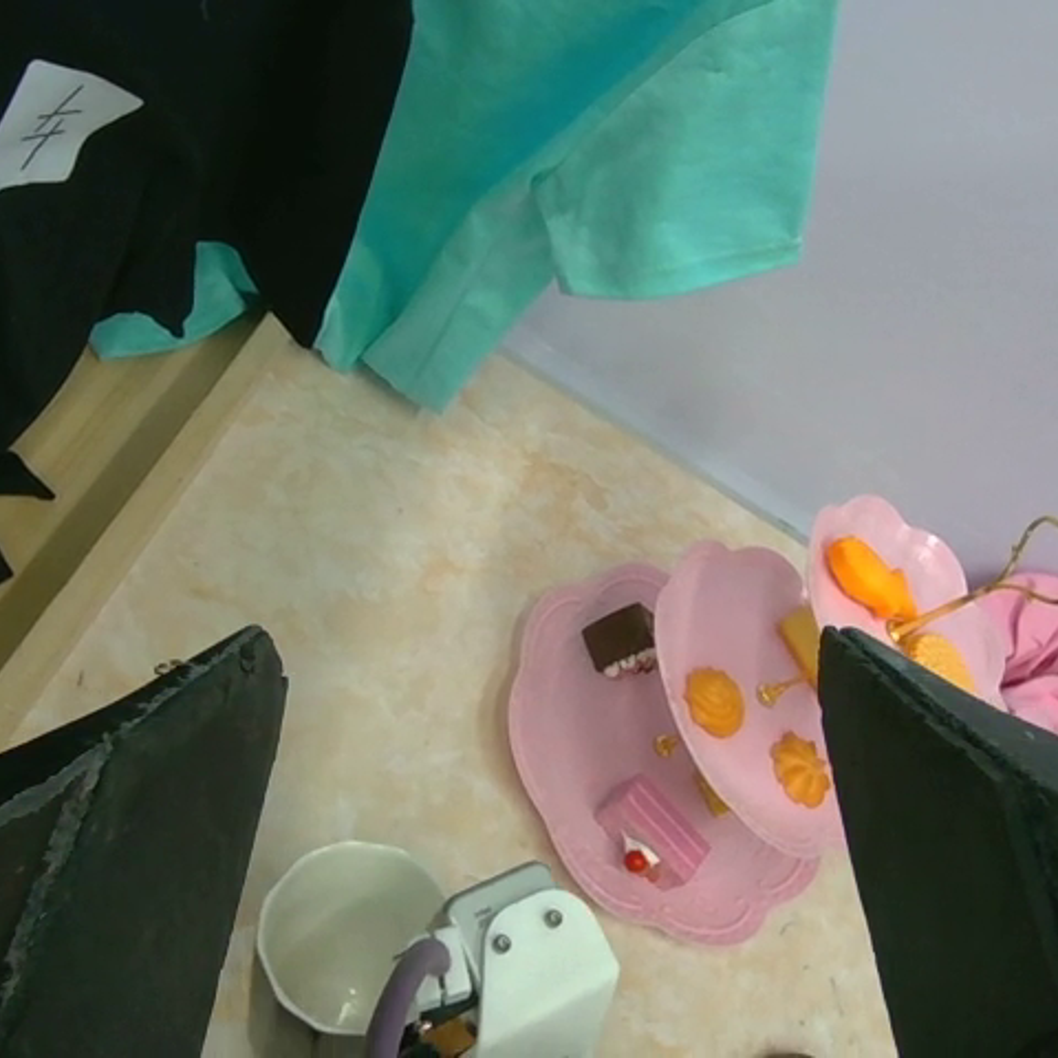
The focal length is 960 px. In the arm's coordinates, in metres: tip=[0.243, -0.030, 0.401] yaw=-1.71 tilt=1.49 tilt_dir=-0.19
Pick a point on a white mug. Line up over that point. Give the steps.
White mug: pixel (338, 937)
Where the gripper would land: (110, 997)
Offset right in the picture ≈ 0.088 m
Offset up in the picture ≈ 0.027 m
Picture right, in the arm's axes = (cos(yaw), sin(yaw)) = (cos(-1.71), sin(-1.71)) = (-0.139, -0.990)
Picture up, in the arm's axes = (-sin(yaw), cos(yaw)) = (0.990, -0.139)
Move = offset right * picture right + offset up * picture up = 0.088 * (-0.139, -0.990) + 0.027 * (0.990, -0.139) = (0.014, -0.091) m
New position = tip + move = (0.243, -0.030) + (0.014, -0.091) = (0.257, -0.121) m
Distance to move = sqrt(0.014^2 + (-0.091)^2) = 0.092 m
Lined up before moving (within 0.02 m)? 0.092 >= 0.02, so no
